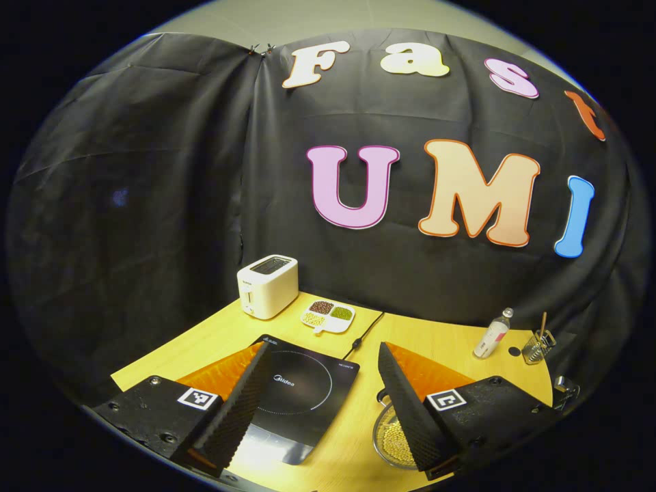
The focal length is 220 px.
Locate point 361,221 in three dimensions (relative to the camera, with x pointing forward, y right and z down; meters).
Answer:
(0.710, 0.109, -0.091)

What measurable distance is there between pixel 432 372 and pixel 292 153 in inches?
32.56

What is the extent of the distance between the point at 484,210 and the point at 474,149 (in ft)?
0.692

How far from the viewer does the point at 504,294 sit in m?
0.549

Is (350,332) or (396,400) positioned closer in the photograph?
(396,400)

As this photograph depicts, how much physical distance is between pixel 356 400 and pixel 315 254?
22.87 inches

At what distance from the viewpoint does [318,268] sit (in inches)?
32.56

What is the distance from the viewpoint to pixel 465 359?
1.529 feet

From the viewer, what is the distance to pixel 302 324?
2.127ft

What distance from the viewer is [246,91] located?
0.702 metres

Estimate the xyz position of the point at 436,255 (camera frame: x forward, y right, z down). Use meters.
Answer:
(0.627, 0.343, 0.032)

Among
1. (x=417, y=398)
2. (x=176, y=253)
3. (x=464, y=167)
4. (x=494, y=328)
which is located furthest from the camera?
(x=176, y=253)

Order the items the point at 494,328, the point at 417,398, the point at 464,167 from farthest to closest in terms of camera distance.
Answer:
the point at 464,167
the point at 494,328
the point at 417,398

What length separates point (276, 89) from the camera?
684mm

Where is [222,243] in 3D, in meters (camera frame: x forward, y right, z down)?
(0.834, -0.439, -0.013)

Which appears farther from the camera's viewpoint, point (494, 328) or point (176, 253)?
point (176, 253)

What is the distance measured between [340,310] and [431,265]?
0.350 m

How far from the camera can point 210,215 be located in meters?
0.757

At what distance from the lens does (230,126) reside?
71.5 centimetres

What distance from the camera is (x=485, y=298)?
0.585 meters

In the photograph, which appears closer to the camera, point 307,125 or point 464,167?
point 464,167

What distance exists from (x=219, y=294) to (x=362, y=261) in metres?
0.627

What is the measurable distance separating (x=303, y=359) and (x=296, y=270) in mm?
377
